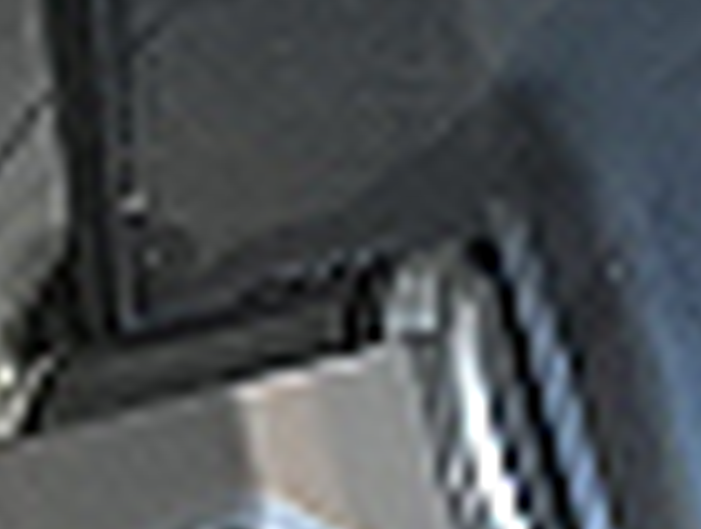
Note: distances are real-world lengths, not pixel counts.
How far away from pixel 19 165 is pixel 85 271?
0.06m

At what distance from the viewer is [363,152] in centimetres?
47.8

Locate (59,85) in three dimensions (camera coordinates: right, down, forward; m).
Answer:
(-0.130, -0.081, 0.518)

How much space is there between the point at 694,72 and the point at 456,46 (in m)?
0.10

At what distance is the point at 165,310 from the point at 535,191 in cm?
17.5

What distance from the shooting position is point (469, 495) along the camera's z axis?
12.92 inches

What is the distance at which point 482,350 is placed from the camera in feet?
1.14

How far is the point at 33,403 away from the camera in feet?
1.35

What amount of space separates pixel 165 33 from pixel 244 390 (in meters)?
0.30

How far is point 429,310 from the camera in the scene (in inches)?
13.80

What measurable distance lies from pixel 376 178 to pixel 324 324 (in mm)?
121

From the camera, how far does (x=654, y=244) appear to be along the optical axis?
1.318ft

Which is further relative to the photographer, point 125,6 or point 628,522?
point 125,6

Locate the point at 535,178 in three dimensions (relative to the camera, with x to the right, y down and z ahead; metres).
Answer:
(0.068, -0.032, 0.421)

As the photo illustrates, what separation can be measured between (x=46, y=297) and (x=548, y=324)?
0.23 meters

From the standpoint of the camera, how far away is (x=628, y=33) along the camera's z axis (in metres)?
0.41

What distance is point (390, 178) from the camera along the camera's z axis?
0.47 meters

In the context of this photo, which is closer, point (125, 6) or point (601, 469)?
point (601, 469)

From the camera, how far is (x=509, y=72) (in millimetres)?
429

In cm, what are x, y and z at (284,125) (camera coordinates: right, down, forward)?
(-2.8, -6.0, 49.6)
